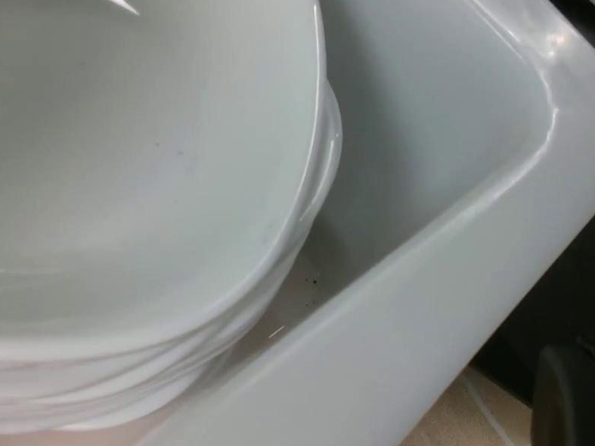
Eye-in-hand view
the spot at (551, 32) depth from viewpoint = 14.7 cm
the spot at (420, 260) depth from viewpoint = 11.8 cm
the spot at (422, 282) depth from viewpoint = 11.6 cm
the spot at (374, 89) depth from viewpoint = 18.9 cm
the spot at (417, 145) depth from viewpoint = 18.2 cm
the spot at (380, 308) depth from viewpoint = 11.3 cm
